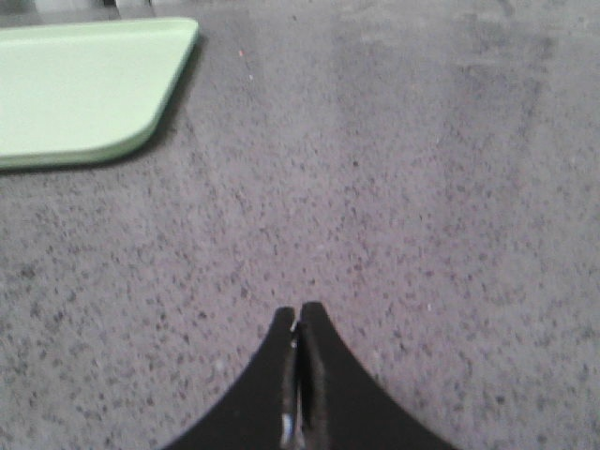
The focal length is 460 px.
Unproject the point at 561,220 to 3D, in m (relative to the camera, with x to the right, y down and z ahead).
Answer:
(0.119, 0.003, 0.209)

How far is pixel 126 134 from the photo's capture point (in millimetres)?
270

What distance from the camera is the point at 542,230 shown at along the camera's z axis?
0.674ft

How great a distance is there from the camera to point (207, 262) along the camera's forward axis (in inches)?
7.92

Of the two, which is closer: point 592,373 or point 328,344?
point 328,344

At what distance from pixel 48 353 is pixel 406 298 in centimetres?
13.3

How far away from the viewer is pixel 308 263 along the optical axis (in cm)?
19.7

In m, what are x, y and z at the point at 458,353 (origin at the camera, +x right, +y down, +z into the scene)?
(0.055, 0.047, 0.158)

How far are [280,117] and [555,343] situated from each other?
0.698 ft

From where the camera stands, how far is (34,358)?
0.547ft

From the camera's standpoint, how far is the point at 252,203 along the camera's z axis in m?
0.234

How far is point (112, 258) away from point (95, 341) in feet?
0.150

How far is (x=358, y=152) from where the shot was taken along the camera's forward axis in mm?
269

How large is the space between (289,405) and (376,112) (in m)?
0.263

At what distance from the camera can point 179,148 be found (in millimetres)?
285

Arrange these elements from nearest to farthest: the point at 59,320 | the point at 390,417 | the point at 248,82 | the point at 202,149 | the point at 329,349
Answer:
the point at 390,417 < the point at 329,349 < the point at 59,320 < the point at 202,149 < the point at 248,82

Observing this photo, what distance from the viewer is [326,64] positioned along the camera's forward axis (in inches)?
15.26

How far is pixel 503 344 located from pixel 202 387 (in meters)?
0.103

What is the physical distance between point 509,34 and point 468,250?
12.06 inches

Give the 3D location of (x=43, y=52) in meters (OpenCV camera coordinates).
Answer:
(-0.245, -0.156, 0.450)

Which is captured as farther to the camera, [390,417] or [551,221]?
[551,221]

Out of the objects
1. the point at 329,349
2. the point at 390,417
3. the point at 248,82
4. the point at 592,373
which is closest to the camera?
the point at 390,417
